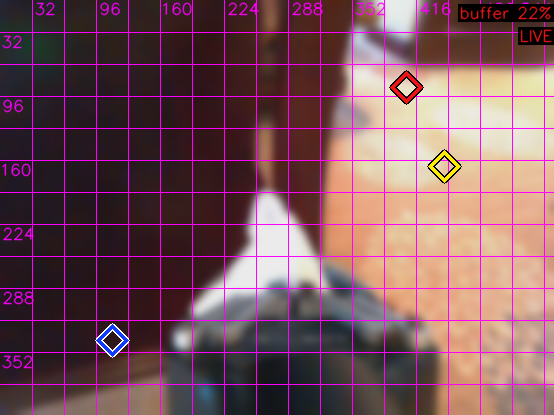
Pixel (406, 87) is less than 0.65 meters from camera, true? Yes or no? No
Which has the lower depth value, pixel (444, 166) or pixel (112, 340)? In the comparison between pixel (444, 166) and pixel (112, 340), the closer to the camera is pixel (112, 340).
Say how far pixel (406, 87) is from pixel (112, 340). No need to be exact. A string stretched from pixel (406, 87) to pixel (112, 340) would measure 1.56 meters.
